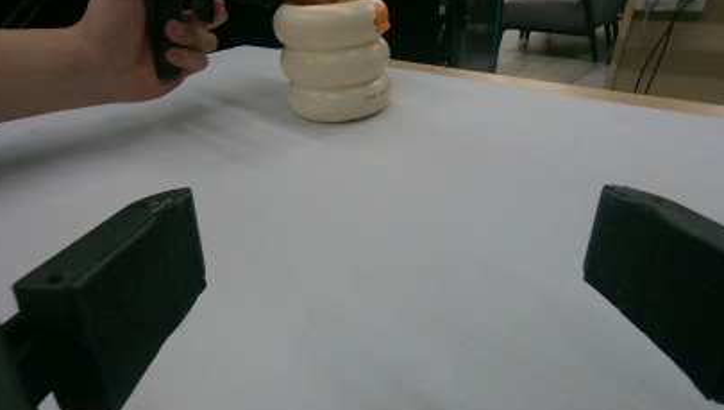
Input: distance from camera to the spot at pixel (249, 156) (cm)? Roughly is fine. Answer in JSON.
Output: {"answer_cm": 32}
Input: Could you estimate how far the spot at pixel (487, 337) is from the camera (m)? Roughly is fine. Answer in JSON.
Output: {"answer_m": 0.16}
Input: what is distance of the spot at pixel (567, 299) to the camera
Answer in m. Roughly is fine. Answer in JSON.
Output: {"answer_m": 0.17}
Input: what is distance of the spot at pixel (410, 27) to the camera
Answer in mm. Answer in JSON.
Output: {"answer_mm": 1515}
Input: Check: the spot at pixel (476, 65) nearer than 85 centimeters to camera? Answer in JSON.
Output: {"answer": false}
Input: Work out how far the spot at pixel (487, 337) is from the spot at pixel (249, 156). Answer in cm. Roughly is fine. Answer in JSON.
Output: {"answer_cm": 24}
